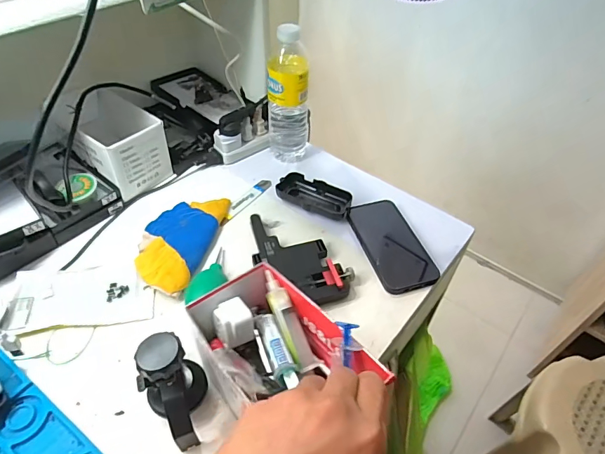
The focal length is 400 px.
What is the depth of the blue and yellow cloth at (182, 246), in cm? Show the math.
Edge pixels: (225, 198), (169, 295)
Physical size: about 14.9 cm
Apparent size = sqrt((225 - 169)^2 + (295 - 198)^2) = 112 px
Depth = focal length * physical size / apparent size = 400 * 14.9 / 112 = 53.2 cm
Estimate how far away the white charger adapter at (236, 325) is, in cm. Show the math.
Edge pixels: (224, 301), (242, 345)
Physical size: about 4.5 cm
Apparent size = sqrt((242 - 224)^2 + (345 - 301)^2) = 48 px
Depth = focal length * physical size / apparent size = 400 * 4.5 / 48 = 37.5 cm
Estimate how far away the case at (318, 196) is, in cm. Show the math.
Edge pixels: (277, 183), (350, 208)
Physical size: about 11.4 cm
Apparent size = sqrt((350 - 277)^2 + (208 - 183)^2) = 77 px
Depth = focal length * physical size / apparent size = 400 * 11.4 / 77 = 59.2 cm
